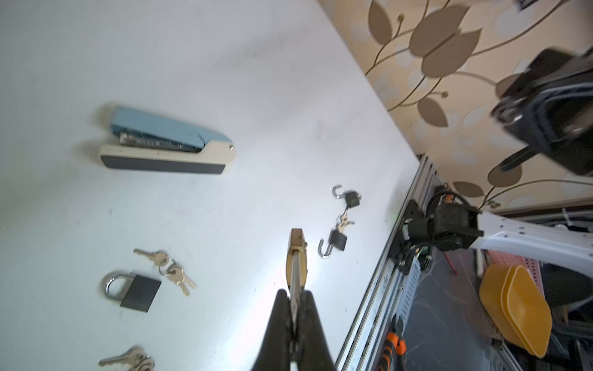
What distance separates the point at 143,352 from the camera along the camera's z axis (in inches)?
9.07

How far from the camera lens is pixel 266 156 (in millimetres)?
377

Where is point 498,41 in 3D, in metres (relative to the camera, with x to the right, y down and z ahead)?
(0.474, -0.315, 0.482)

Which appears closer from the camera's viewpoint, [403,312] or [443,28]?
[403,312]

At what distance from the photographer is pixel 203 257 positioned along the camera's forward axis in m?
0.284

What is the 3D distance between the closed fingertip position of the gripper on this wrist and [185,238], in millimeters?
237

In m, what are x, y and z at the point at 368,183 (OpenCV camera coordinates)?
(0.179, -0.005, 0.511)

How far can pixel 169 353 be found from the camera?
0.242 m

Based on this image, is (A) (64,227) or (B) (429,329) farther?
(B) (429,329)

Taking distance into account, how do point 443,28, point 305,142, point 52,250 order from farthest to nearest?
point 443,28, point 305,142, point 52,250

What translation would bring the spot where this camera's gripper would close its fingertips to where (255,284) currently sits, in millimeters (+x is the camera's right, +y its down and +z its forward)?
(-60, 89, 218)

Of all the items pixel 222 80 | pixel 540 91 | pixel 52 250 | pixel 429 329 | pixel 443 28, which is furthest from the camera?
pixel 443 28

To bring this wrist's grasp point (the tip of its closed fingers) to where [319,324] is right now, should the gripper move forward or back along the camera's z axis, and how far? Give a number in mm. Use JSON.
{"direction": "back", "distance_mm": 22}

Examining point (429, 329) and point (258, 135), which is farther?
point (429, 329)

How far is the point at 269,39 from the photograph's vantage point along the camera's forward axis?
1.487ft

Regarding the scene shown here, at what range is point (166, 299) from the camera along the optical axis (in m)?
0.252

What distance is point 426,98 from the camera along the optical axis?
0.628 m

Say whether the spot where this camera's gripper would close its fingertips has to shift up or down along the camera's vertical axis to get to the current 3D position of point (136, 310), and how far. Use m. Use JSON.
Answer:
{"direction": "down", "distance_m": 0.083}

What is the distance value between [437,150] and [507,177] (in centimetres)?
19.8

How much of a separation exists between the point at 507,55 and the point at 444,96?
13.9 centimetres

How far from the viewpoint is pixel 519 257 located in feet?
2.181

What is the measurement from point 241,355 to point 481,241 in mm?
465

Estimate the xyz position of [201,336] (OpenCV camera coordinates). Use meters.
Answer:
(-0.120, 0.179, 0.262)

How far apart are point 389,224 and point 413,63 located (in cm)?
44.3

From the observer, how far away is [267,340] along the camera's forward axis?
0.066m

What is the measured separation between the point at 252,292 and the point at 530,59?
2.449 ft

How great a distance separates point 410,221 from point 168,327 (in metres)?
0.527
